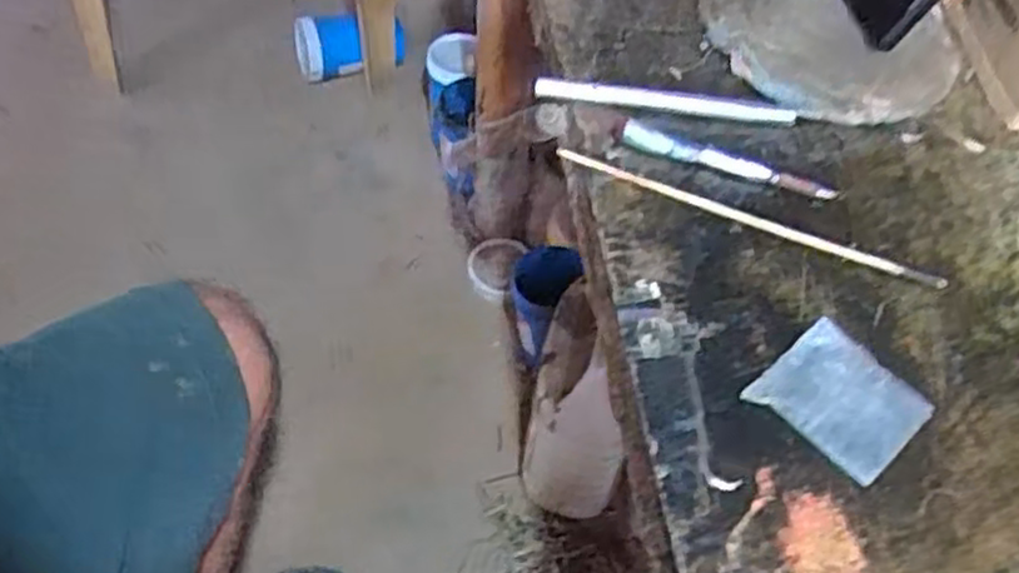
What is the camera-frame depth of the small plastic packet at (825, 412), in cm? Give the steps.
Opposite edges: (781, 355), (899, 453)
True size parallel to the image plane ~ 7.6 cm
Size in pixels = sqrt((899 - 781)**2 + (453 - 355)**2) = 153 px
Focal length ~ 910 px
Depth = focal length * true size / size in pixels = 910 * 7.6 / 153 = 45.2 cm
